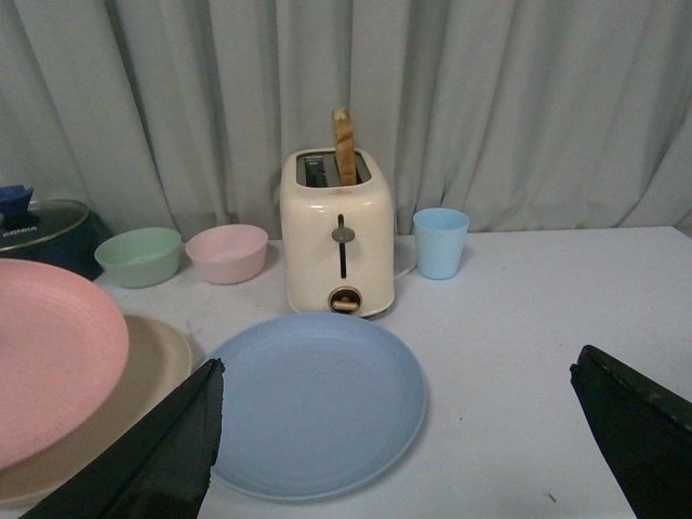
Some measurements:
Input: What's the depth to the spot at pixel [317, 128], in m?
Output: Approx. 0.616 m
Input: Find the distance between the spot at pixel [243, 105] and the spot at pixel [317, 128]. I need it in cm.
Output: Approx. 10.5 cm
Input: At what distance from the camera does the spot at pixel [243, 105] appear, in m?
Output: Approx. 0.586 m
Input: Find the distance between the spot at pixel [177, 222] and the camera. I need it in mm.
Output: Approx. 706 mm
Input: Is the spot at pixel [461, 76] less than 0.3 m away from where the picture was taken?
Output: No
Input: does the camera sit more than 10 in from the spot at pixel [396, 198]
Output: Yes
